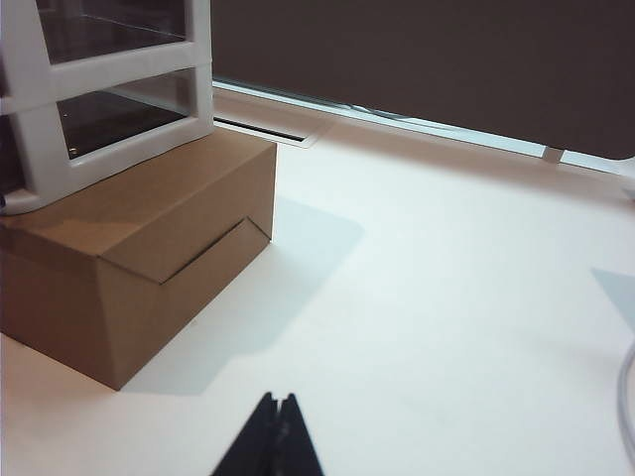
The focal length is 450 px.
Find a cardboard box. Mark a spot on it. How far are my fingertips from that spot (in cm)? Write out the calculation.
Where the fingertips would meet: at (280, 412), depth ~ 9.6 cm
Cardboard box: at (109, 268), depth ~ 21.1 cm
Ahead = object depth - fingertip depth = 21.1 - 9.6 = 11.5 cm
Right of the fingertips ~ -9.1 cm
Down from the fingertips ~ -2.2 cm
Straight-line distance = sqrt(ahead**2 + right**2 + down**2) = sqrt(11.5**2 + (-9.1)**2 + (-2.2)**2) = 14.8 cm
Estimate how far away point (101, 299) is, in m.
0.215
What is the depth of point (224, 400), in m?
0.252
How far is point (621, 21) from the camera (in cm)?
49.5
